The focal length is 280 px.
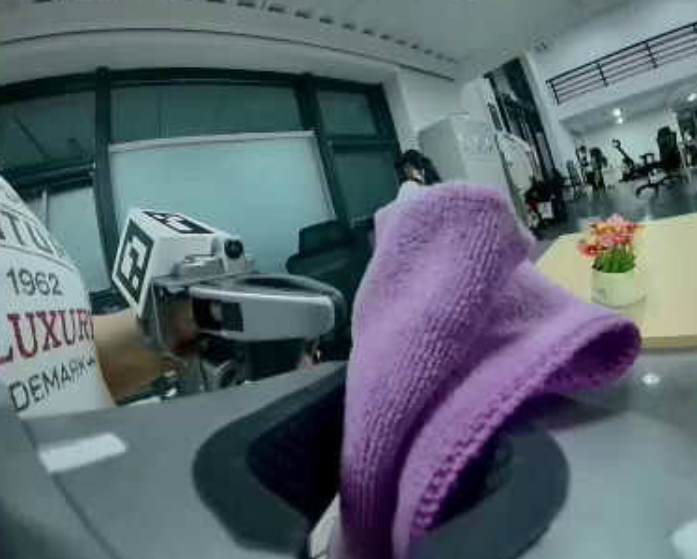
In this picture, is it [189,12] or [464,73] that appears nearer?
[189,12]

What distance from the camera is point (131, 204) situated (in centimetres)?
169.1

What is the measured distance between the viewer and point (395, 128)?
109.70 inches

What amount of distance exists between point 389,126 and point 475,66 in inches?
62.86

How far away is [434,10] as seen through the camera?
1.836 m

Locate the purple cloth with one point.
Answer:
(455,313)

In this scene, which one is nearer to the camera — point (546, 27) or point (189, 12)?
point (189, 12)

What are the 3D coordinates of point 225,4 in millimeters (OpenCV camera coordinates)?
(-1015, -1957, 1432)

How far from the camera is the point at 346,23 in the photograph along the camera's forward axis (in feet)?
6.373

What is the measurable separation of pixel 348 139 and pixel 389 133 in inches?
25.18

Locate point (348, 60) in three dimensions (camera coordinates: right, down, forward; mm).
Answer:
(-55, -2022, 2150)

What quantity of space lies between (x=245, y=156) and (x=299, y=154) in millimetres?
492

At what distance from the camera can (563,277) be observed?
0.771 meters

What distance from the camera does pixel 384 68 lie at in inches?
93.79

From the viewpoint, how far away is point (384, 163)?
9.414ft

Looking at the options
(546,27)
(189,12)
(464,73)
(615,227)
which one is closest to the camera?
(615,227)

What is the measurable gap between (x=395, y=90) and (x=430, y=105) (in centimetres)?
48.4

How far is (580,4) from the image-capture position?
1459 mm
